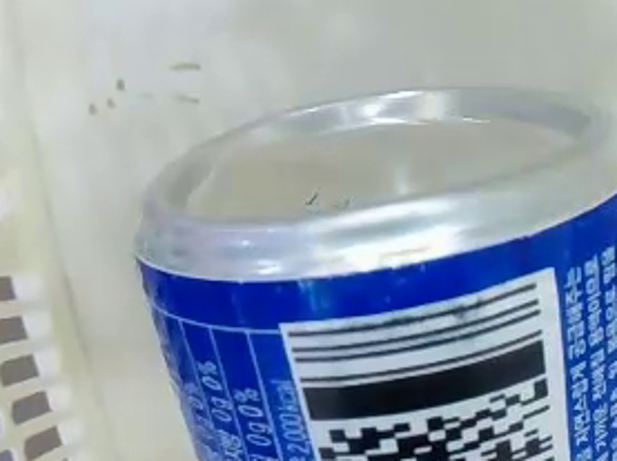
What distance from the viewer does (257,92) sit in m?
0.221

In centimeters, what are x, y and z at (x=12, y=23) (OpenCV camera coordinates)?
(-8.7, -6.1, 22.0)

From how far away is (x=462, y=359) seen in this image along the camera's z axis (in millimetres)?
75

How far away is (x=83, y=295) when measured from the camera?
0.797 feet

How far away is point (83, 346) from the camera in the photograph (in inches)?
9.72

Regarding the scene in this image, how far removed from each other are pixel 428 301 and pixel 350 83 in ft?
0.499

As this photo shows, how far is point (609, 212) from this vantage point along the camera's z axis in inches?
3.05

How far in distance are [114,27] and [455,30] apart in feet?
0.309

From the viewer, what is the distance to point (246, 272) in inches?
3.02

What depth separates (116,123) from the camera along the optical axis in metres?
0.227

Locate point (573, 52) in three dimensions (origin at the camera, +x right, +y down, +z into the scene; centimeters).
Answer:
(7.1, -5.0, 20.8)

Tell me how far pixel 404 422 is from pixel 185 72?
6.46 inches

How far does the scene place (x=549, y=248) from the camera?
0.243 feet

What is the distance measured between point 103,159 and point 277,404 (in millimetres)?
166

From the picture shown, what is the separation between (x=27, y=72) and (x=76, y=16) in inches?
0.87

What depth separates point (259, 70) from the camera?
0.720 feet

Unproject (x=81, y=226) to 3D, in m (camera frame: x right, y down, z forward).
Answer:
(-0.069, -0.003, 0.237)
